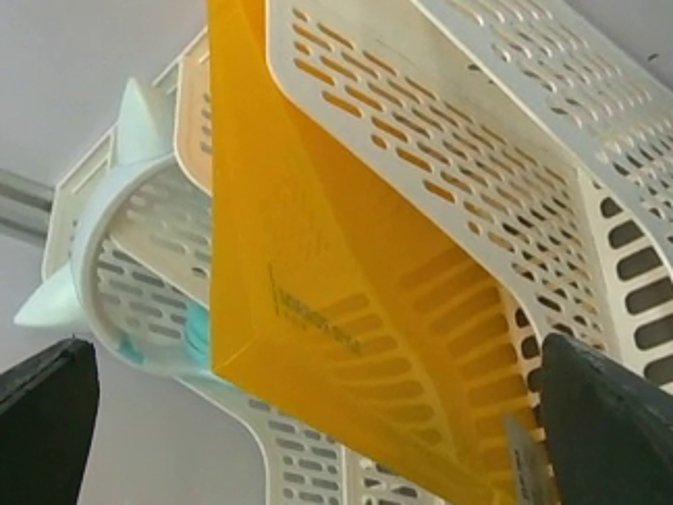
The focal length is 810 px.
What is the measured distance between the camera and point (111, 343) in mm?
504

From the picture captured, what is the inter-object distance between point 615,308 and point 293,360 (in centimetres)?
29.9

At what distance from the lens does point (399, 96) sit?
0.44 meters

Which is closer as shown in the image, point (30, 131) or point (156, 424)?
point (30, 131)

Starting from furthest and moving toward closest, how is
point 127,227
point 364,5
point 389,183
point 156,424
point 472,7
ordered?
point 156,424 > point 127,227 > point 364,5 > point 389,183 > point 472,7

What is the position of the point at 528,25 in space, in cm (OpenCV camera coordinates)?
(9.3, -11.0, 39.6)

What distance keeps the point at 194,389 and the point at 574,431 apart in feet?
1.51

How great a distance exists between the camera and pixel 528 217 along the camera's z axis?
0.48 m

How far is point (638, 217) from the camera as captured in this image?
15.24 inches

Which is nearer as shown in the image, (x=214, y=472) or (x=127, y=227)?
(x=127, y=227)

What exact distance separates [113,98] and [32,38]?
0.203 ft

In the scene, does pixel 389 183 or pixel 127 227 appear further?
pixel 127 227

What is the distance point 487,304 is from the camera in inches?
18.77

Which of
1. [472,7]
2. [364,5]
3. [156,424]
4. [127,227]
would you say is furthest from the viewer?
[156,424]

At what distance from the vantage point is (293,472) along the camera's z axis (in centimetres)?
59.5

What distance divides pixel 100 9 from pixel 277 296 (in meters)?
0.24

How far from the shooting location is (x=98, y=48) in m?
0.46

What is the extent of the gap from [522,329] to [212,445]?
242 mm

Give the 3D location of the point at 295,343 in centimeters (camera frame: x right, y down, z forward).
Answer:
(-1.4, 3.1, 27.6)

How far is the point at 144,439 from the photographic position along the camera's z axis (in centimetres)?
55.5

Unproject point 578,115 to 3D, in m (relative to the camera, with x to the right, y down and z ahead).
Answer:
(0.114, -0.065, 0.388)

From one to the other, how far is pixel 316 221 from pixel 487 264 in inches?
4.26

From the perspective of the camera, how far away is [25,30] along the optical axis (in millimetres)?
447
